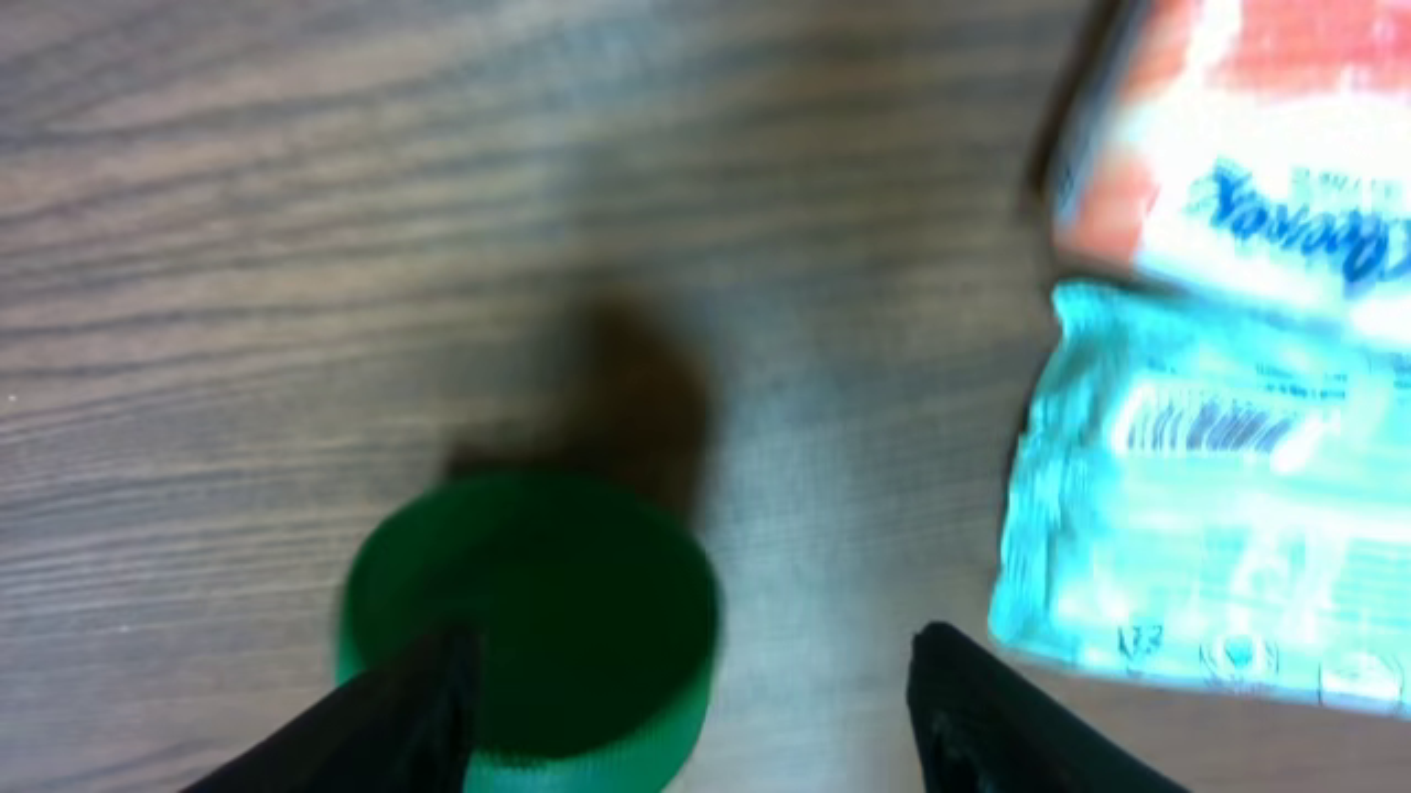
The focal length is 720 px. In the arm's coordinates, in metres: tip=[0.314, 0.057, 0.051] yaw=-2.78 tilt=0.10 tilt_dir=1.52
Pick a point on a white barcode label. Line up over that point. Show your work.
White barcode label: pixel (1178, 421)
Spot straight below the gripper: (712, 419)
Offset right in the picture: about 0.078 m
Offset up in the picture: about 0.013 m
Picture right, in the arm's axes = (cos(yaw), sin(yaw)) = (cos(-2.78), sin(-2.78)) = (-0.935, -0.354)
Picture up, in the arm's axes = (-sin(yaw), cos(yaw)) = (0.354, -0.935)
Move = offset right * picture right + offset up * picture up = 0.078 * (-0.935, -0.354) + 0.013 * (0.354, -0.935) = (-0.068, -0.040) m
Target = tip + move = (0.314, 0.057) + (-0.068, -0.040) = (0.246, 0.017) m
Distance to move = sqrt((-0.068)^2 + (-0.040)^2) = 0.079 m
Already lined up (within 0.02 m)? 0.079 >= 0.02, so no
